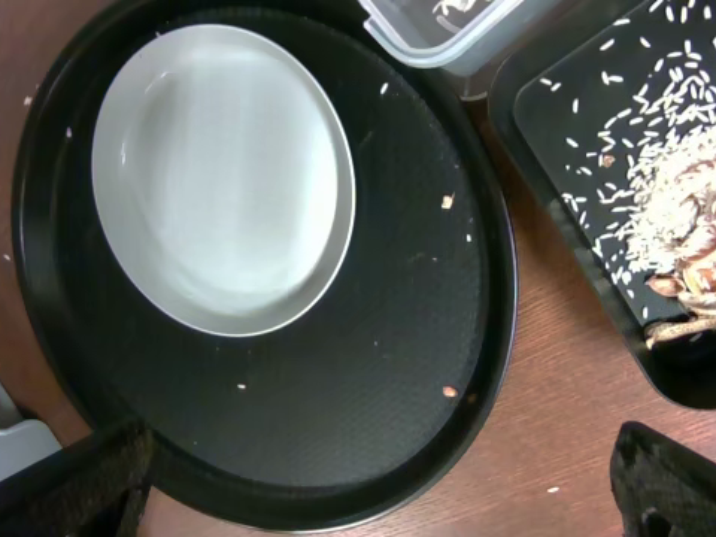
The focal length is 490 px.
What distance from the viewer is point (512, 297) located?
261 mm

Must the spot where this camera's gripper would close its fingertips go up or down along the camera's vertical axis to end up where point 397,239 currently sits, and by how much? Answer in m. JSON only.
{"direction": "up", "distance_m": 0.052}

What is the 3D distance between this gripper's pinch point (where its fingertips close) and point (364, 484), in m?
0.262

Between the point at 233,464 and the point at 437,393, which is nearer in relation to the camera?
the point at 437,393

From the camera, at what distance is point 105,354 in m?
0.391

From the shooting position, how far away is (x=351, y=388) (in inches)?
12.65

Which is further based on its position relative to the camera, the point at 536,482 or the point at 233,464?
the point at 233,464

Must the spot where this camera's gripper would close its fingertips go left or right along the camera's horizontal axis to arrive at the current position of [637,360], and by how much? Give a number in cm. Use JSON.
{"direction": "right", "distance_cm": 13.1}

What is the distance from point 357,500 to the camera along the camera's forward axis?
0.329 m

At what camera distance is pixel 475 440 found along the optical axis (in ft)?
0.989

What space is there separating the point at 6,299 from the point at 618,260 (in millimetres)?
470

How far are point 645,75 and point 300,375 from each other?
266mm

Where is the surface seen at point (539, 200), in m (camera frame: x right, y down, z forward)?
(0.092, -0.035, 0.242)

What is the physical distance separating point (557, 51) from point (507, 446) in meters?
0.226

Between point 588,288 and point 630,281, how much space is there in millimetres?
21

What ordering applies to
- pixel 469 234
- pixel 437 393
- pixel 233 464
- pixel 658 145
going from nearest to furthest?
pixel 658 145
pixel 469 234
pixel 437 393
pixel 233 464

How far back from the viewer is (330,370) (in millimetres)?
324

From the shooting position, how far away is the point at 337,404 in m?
0.327

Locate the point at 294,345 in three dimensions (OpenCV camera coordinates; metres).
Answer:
(-0.042, 0.052, 0.329)

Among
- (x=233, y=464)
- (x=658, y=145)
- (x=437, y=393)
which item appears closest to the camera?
(x=658, y=145)

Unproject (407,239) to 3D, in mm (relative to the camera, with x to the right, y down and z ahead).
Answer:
(30, -17, 286)

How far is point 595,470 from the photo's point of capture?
0.916ft

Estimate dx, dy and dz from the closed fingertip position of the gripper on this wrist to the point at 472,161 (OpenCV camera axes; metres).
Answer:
(0.057, -0.091, 0.160)

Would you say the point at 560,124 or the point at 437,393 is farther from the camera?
the point at 437,393

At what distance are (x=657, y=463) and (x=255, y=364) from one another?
0.294 meters

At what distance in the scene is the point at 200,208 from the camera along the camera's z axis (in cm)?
32.8

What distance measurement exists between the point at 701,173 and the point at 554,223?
0.237ft
